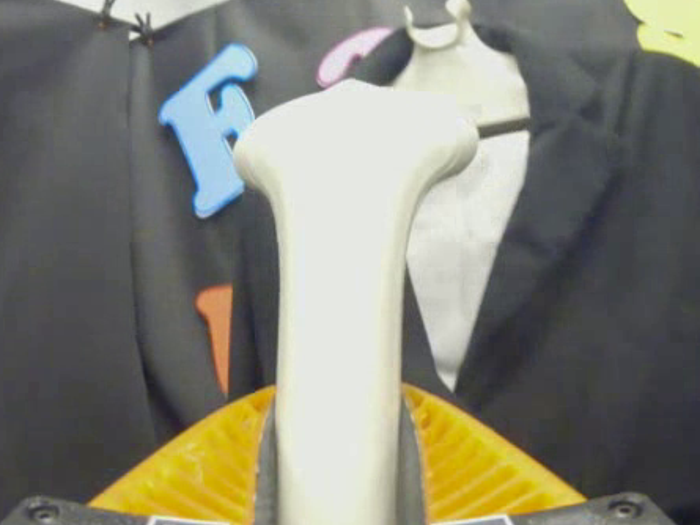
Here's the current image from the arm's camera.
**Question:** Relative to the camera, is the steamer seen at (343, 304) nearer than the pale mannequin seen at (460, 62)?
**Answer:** yes

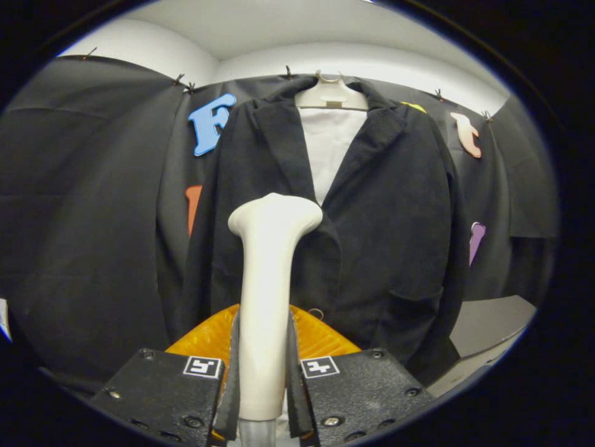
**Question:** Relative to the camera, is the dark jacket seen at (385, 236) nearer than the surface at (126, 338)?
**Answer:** yes

